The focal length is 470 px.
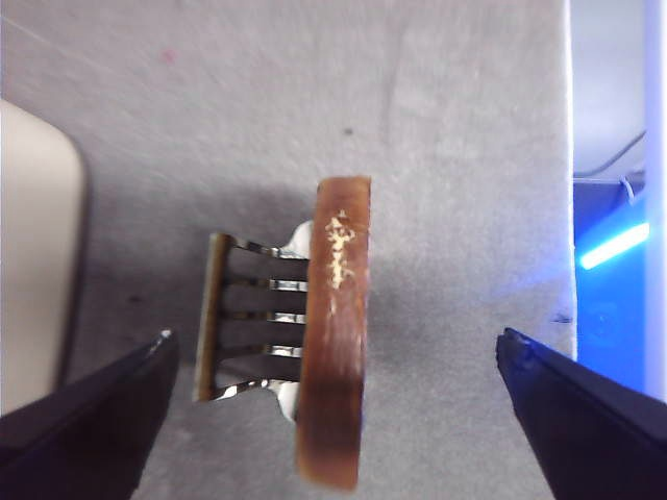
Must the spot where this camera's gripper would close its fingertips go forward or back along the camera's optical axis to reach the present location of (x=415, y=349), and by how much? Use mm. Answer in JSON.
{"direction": "forward", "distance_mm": 135}

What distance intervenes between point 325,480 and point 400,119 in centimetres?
21.2

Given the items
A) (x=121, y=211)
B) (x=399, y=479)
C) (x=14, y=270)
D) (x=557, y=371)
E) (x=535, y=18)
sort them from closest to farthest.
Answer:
(x=557, y=371)
(x=14, y=270)
(x=399, y=479)
(x=535, y=18)
(x=121, y=211)

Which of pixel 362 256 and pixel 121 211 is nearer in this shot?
pixel 362 256

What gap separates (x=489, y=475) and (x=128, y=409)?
223mm

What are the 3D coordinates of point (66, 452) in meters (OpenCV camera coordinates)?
(-0.038, 0.028, 0.066)

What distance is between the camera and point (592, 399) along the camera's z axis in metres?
0.08

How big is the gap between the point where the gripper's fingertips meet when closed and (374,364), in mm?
143

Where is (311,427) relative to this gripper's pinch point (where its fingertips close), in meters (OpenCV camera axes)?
(-0.008, 0.022, -0.002)

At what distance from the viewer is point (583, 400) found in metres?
0.08

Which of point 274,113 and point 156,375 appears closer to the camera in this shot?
point 156,375

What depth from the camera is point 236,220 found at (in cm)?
29.3

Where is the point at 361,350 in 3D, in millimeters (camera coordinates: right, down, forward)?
(5, 28, 131)

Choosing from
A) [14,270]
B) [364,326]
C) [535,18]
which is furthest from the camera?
[535,18]

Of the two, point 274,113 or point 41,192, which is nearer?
point 41,192

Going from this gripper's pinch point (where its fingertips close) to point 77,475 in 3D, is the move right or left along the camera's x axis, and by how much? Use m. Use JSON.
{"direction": "left", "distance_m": 0.038}

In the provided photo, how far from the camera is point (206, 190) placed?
0.978ft

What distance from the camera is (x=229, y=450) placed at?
10.82 inches

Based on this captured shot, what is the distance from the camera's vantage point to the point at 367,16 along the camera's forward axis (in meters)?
0.30

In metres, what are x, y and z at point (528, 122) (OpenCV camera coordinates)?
(0.108, -0.074, 0.275)

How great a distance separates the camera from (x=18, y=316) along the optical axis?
0.24 metres

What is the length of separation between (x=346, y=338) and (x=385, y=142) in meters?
0.18

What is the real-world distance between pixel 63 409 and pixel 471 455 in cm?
23.4

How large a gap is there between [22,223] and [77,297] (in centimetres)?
7.1

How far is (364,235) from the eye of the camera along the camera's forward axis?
0.14m

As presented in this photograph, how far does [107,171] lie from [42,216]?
0.07 metres

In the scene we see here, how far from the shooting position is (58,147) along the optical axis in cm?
27.2
